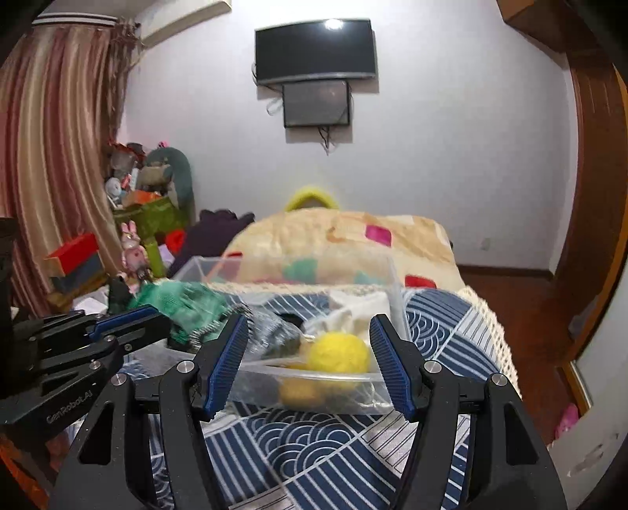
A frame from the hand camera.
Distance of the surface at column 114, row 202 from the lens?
1351 millimeters.
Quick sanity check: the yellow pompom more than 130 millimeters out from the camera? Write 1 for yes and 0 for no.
1
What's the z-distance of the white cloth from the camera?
207 millimeters.
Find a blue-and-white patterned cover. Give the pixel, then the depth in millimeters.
column 334, row 451, 150 millimeters
